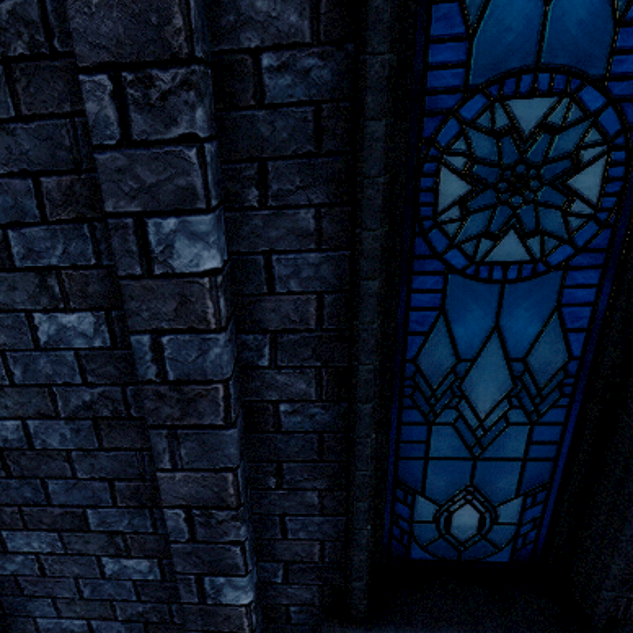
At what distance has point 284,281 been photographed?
239cm

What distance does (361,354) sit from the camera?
7.84 feet

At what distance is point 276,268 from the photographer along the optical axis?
93.4 inches

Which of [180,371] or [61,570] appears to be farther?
[61,570]

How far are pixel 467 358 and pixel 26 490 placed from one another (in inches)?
96.4

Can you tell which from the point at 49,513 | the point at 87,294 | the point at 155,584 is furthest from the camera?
the point at 155,584

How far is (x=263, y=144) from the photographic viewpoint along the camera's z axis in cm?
220

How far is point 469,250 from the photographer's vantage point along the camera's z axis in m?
2.60

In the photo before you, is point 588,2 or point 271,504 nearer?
point 588,2

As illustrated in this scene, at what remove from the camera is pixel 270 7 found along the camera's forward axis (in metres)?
2.04

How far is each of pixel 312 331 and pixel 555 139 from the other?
1282 mm

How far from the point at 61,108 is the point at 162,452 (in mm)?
1504

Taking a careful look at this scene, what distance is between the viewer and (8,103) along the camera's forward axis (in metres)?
1.94

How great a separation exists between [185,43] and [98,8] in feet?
0.98

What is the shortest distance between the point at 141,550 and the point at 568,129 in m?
2.90

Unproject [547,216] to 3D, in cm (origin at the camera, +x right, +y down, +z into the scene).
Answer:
(100, -42, 255)

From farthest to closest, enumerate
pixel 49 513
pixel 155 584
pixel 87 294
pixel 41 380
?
pixel 155 584 > pixel 49 513 > pixel 41 380 > pixel 87 294

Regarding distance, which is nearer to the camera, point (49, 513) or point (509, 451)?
point (49, 513)

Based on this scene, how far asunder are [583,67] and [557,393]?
148 centimetres

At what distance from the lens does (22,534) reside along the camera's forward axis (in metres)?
2.68

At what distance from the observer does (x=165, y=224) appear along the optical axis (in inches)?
79.8

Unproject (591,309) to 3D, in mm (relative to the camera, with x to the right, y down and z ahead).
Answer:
(1292, -8, 2701)

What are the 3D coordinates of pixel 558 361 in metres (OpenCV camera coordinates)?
(1.20, 0.25, 2.80)
